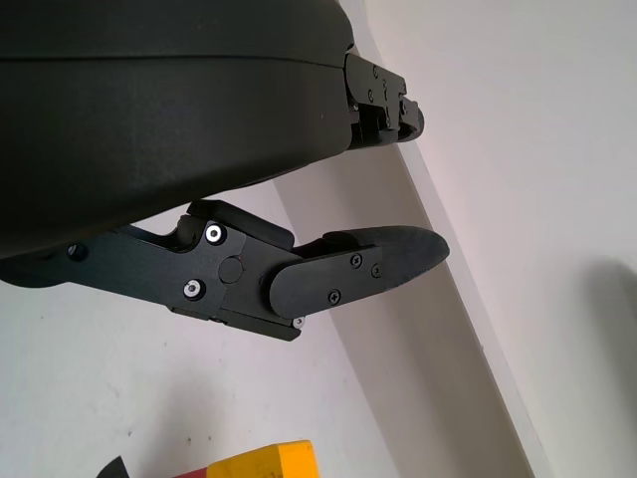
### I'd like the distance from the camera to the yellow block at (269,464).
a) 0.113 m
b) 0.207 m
b

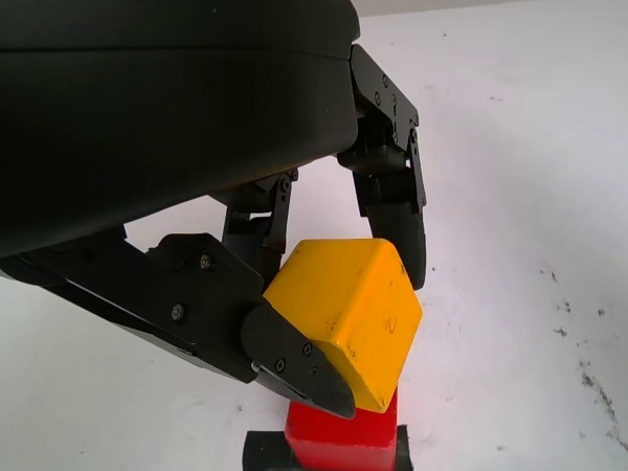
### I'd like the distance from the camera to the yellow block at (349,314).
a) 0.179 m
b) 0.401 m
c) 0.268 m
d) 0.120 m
d

